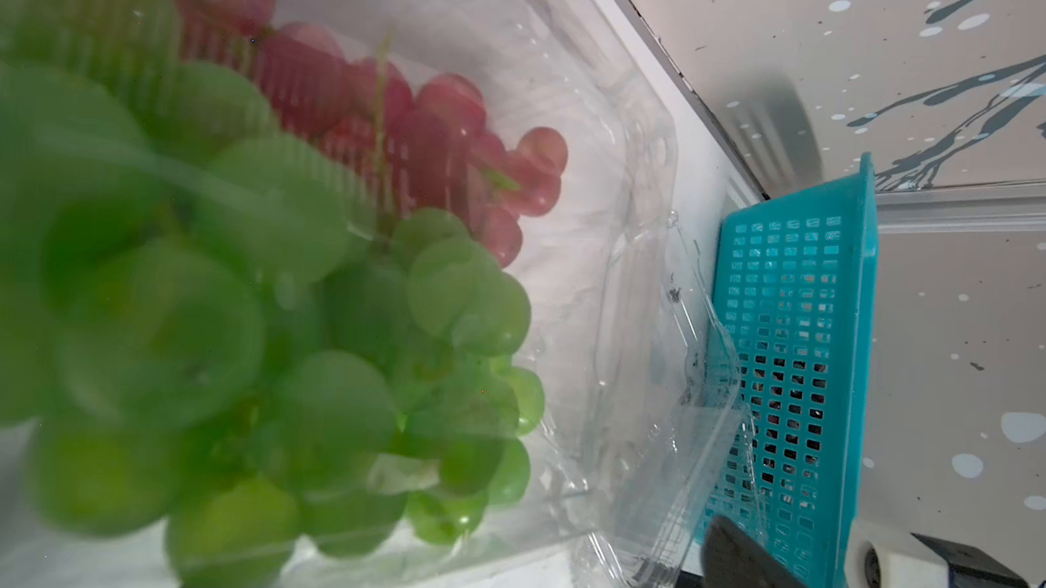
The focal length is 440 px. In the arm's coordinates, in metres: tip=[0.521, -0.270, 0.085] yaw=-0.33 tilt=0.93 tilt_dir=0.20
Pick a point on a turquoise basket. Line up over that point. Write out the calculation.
Turquoise basket: pixel (797, 245)
Going straight down, the gripper lands at: (329, 451)
Error right in the image ≈ 0.359 m
Error up in the image ≈ 0.070 m
Image right, in the arm's axes = (cos(yaw), sin(yaw)) = (cos(-0.33), sin(-0.33)) = (0.946, -0.324)
Image up, in the arm's axes = (-sin(yaw), cos(yaw)) = (0.324, 0.946)
Move = error right · image right + error up · image up = 0.359 · (0.946, -0.324) + 0.070 · (0.324, 0.946) = (0.362, -0.050) m
Target = tip + move = (0.521, -0.270) + (0.362, -0.050) = (0.883, -0.320) m
Length of the move = √(0.362² + (-0.050)²) = 0.365 m
Already lined up (within 0.02 m)? 0.365 ≥ 0.02, so no
